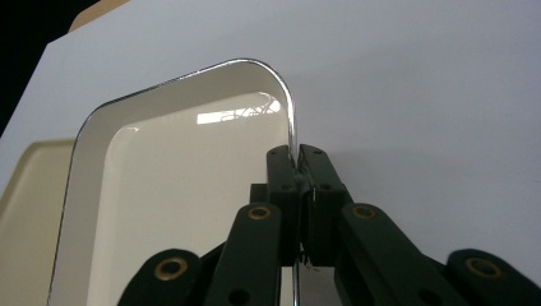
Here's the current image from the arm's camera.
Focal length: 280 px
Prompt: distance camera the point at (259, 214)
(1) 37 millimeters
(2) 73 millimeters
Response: 2

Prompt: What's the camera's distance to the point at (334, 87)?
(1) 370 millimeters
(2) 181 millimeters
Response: 2

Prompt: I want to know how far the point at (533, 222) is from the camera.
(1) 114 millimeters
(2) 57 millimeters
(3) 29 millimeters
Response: 1

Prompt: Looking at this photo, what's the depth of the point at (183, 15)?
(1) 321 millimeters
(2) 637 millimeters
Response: 1

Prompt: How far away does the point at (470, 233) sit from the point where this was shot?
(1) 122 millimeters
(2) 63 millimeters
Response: 1

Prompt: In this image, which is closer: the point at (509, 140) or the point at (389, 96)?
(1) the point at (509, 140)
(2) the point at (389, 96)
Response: 1

